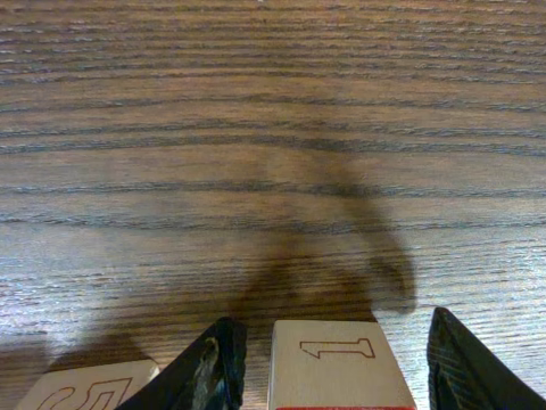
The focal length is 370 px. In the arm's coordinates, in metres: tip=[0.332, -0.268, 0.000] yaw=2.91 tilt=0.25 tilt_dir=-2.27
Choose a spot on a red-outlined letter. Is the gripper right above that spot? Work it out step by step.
Red-outlined letter: pixel (90, 388)
Going straight down, the gripper lands at: (320, 336)
Offset right in the image ≈ -0.057 m
Offset up in the image ≈ -0.011 m
Image right, in the arm's axes = (cos(yaw), sin(yaw)) = (cos(2.91), sin(2.91)) = (-0.973, 0.230)
Image up, in the arm's axes = (-sin(yaw), cos(yaw)) = (-0.230, -0.973)
Move = offset right × image right + offset up × image up = -0.057 × (-0.973, 0.230) + (-0.011) × (-0.230, -0.973) = (0.058, -0.002) m
New position = tip + move = (0.332, -0.268) + (0.058, -0.002) = (0.390, -0.270) m
Length of the move = √(0.058² + (-0.002)²) = 0.058 m
Lined up (within 0.02 m)? 0.058 ≥ 0.02, so no
